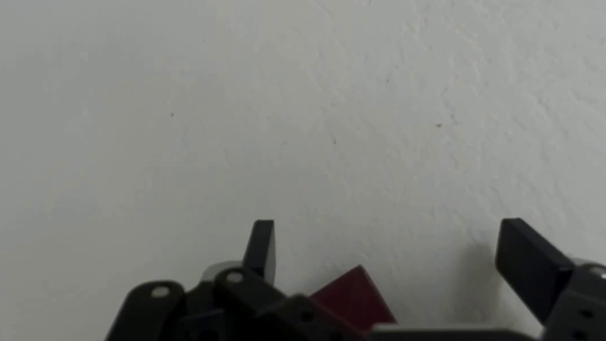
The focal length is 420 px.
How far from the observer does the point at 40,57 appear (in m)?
0.278

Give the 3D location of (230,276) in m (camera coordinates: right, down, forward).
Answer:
(-0.020, 0.029, 0.114)

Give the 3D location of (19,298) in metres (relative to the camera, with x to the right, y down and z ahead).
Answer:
(-0.148, 0.067, 0.220)

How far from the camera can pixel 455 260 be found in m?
0.167

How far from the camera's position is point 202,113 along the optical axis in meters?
0.226

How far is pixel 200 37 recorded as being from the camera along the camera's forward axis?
24.4 cm

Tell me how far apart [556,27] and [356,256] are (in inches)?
5.36

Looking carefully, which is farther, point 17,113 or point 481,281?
point 17,113

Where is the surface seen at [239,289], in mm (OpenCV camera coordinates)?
(-17, 31, 109)

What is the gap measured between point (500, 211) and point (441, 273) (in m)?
0.035

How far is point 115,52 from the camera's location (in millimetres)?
260

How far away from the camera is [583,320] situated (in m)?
0.088

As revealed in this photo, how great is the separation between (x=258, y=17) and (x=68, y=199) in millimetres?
146

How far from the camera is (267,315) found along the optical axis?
0.301 feet

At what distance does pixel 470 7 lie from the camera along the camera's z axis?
0.203 metres

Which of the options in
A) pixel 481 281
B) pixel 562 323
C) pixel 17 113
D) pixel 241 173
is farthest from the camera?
pixel 17 113

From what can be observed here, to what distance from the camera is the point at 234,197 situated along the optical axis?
204 mm

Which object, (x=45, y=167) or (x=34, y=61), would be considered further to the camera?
(x=34, y=61)

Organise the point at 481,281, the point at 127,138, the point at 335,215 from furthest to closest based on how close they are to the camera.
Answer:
the point at 127,138 > the point at 335,215 > the point at 481,281

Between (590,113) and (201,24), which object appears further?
(201,24)

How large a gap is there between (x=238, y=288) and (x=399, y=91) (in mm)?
129

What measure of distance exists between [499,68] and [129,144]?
0.193 m

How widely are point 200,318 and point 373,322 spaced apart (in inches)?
2.87
